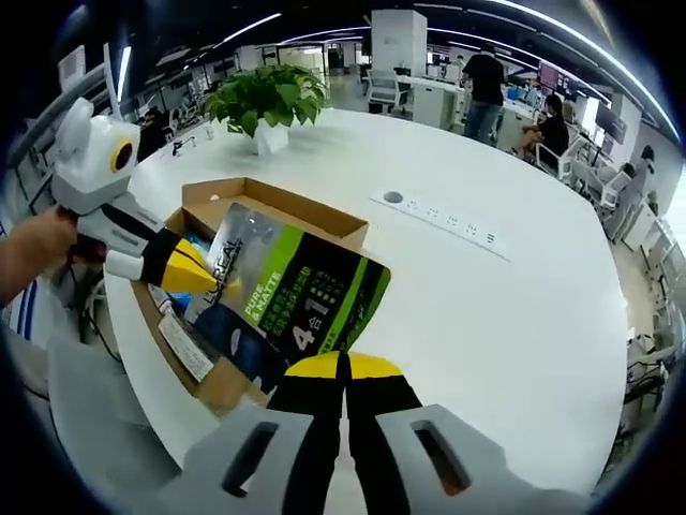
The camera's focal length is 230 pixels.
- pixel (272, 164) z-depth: 23.0 in
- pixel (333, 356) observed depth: 3.9 in
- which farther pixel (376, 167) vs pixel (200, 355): pixel (376, 167)
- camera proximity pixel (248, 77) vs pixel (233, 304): pixel (233, 304)
